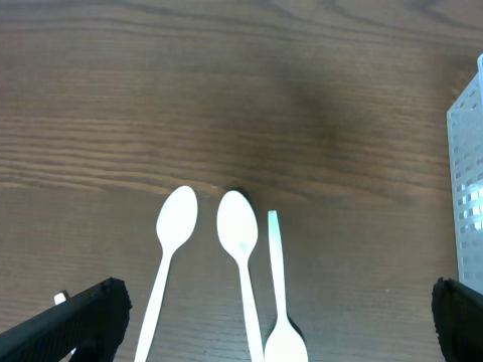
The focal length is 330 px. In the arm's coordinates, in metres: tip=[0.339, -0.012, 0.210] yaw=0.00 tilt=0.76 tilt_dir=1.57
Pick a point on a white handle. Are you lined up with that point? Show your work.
White handle: at (253, 332)
Going straight down, the gripper lands at: (274, 288)
Gap right in the image ≈ -0.019 m
Gap up in the image ≈ -0.038 m
Image right, in the arm's axes = (cos(yaw), sin(yaw)) = (cos(0.00), sin(0.00)) = (1.000, 0.000)
Image up, in the arm's axes = (-sin(yaw), cos(yaw)) = (0.000, 1.000)
Move = gap right × image right + gap up × image up = -0.019 × (1.000, 0.000) + (-0.038) × (0.000, 1.000) = (-0.019, -0.038) m
Target = tip + move = (0.339, -0.012) + (-0.019, -0.038) = (0.320, -0.050) m
Distance to move = √((-0.019)² + (-0.038)²) = 0.042 m
Lined up (within 0.02 m)? 0.042 ≥ 0.02, so no
